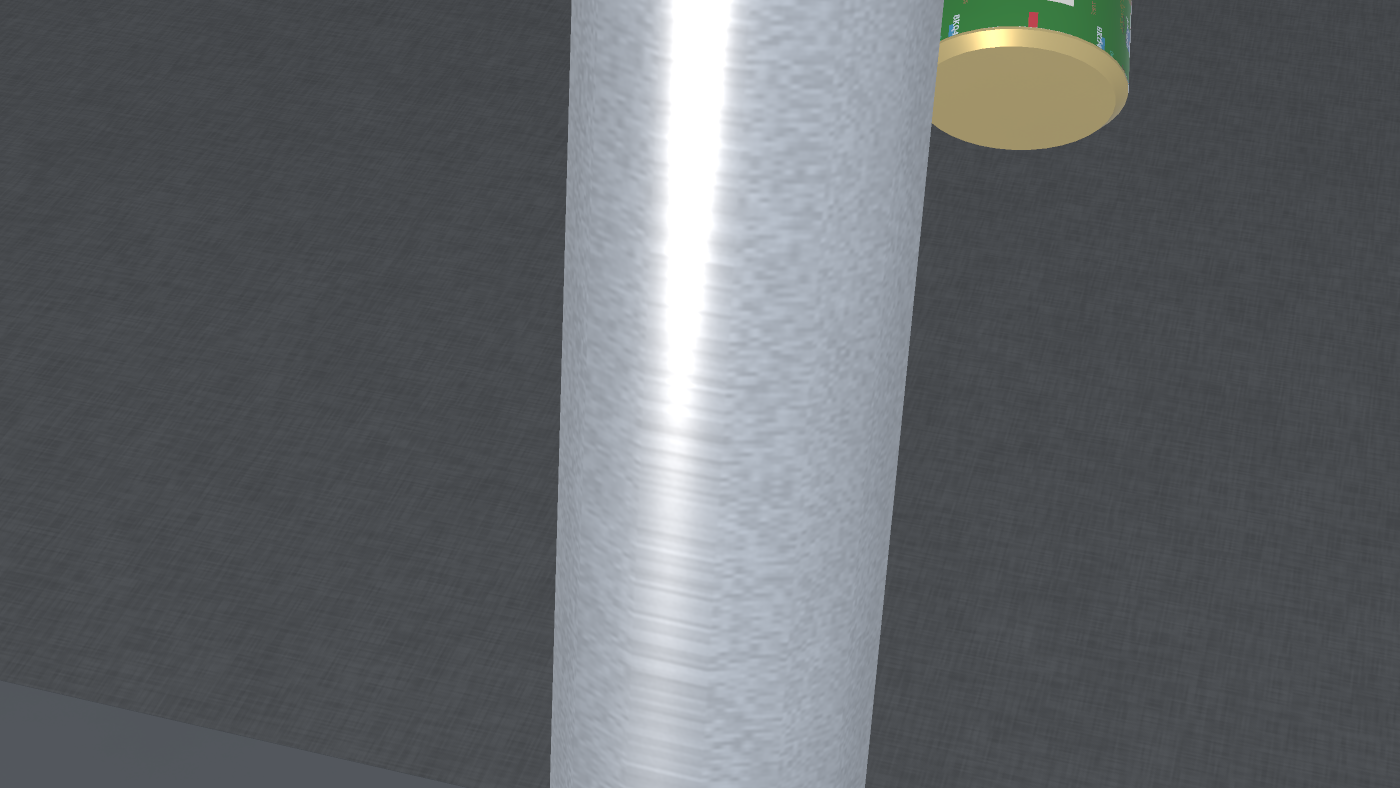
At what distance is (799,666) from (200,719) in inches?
61.88

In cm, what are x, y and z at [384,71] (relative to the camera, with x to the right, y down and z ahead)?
(-34.8, -35.6, 262.3)

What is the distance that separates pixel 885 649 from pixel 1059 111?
45.10 inches

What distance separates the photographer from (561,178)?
2.453 m

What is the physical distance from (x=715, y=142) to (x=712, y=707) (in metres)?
0.083

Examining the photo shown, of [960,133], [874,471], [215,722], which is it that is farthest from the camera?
[215,722]

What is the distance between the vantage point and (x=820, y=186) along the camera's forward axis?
0.298 m

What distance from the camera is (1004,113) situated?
2.638 ft

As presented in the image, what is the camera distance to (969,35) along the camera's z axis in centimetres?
76.9

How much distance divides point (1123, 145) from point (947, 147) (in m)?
0.187

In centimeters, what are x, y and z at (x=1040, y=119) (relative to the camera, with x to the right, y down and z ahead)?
(11.5, -9.3, 80.5)

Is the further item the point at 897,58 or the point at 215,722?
the point at 215,722

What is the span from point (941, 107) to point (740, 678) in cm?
50.0

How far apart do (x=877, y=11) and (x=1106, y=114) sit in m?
0.521

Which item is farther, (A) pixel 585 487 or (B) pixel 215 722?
(B) pixel 215 722

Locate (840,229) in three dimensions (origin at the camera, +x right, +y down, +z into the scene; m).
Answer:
(0.018, -0.021, 0.303)

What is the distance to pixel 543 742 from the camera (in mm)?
1821

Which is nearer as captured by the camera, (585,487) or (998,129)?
(585,487)

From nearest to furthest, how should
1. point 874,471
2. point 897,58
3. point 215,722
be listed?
point 897,58
point 874,471
point 215,722

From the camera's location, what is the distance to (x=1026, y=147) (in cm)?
82.3

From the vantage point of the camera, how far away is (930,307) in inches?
89.65

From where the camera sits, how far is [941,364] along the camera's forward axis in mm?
2206

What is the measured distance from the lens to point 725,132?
29.4 cm
